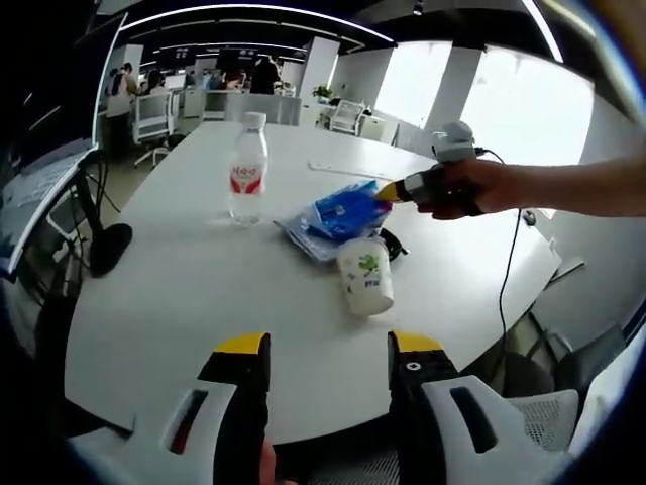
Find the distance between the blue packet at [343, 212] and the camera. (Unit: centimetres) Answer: 35 cm.
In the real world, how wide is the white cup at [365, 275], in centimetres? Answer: 6 cm.
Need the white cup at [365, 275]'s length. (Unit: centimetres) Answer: 10 cm.
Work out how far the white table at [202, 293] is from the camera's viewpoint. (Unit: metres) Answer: 0.21 m.
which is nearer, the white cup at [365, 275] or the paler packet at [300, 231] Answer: The white cup.
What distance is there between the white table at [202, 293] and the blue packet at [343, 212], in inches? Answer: 10 in.
